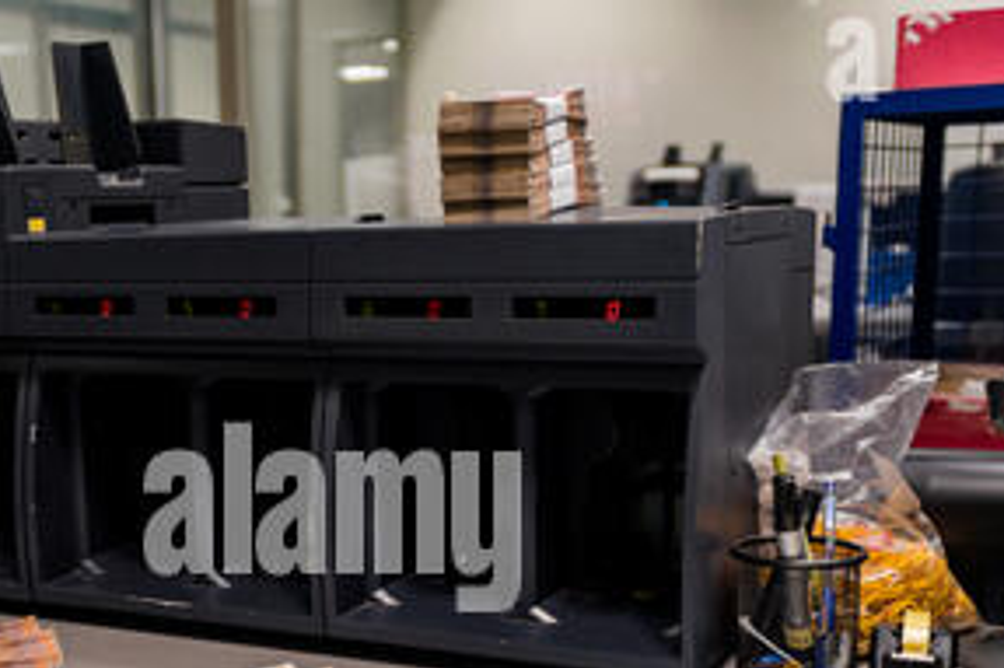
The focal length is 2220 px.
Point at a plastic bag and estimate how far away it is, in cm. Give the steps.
Position in the image: (865, 480)
Endpoints: (816, 365), (939, 624)
Size in the image = sqrt((939 - 816)^2 + (624 - 365)^2) = 287 px
Physical size: about 16.8 cm
Depth = focal length * physical size / size in the image = 2220 * 16.8 / 287 = 130.0 cm
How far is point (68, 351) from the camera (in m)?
1.384
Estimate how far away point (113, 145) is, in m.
1.439
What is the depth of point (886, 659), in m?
1.209
